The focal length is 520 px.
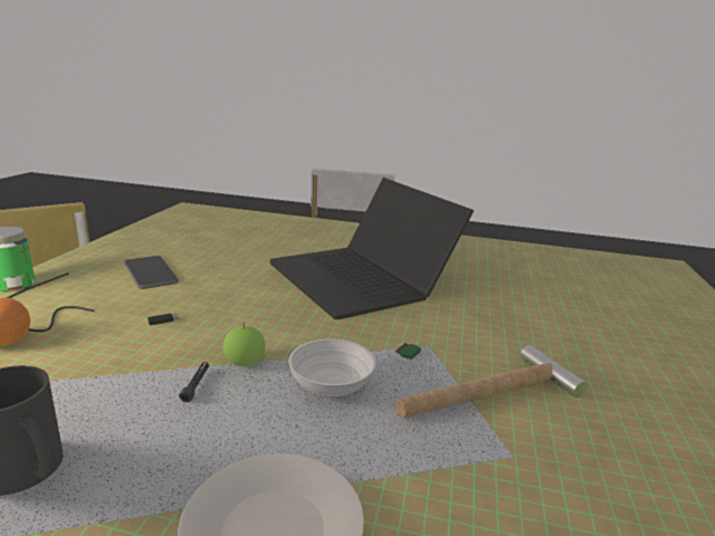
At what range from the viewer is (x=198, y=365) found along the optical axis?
0.77 metres

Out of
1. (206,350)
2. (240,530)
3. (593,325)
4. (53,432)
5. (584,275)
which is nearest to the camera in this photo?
(240,530)

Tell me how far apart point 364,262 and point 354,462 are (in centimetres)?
62.0

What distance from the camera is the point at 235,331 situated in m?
0.76

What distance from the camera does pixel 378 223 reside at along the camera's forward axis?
1.21 meters

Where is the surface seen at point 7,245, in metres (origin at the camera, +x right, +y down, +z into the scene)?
(-0.632, -0.041, 0.931)

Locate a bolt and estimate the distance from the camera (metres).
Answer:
(193,383), 0.702 metres

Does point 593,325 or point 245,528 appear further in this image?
point 593,325

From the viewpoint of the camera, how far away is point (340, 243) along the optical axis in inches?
52.13

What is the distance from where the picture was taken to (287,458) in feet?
1.88

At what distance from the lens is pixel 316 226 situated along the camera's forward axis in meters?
1.46

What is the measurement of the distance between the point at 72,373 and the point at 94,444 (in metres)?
0.17

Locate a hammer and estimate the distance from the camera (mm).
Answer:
[495, 384], 726 mm

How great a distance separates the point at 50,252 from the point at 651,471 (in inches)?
72.22

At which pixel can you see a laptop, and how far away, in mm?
[382, 255], 1160 mm

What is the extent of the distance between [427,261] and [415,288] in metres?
0.06

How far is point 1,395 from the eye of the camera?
0.57 metres

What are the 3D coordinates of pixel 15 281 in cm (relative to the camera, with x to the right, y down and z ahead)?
(-63.4, 2.6, 95.5)

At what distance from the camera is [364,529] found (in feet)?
1.68
